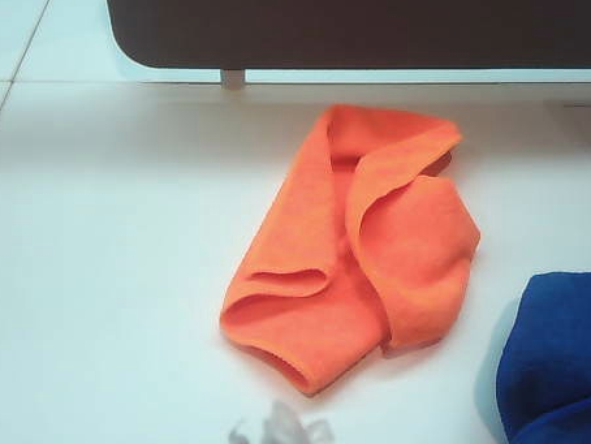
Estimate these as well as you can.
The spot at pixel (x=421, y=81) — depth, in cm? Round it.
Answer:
I'd estimate 60 centimetres.
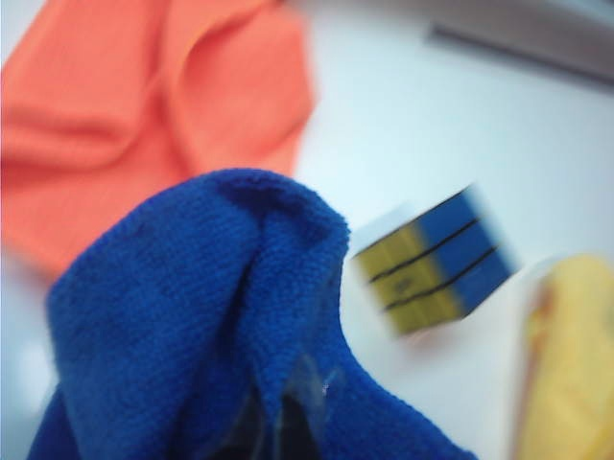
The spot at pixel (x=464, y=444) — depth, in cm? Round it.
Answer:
I'd estimate 27 centimetres.
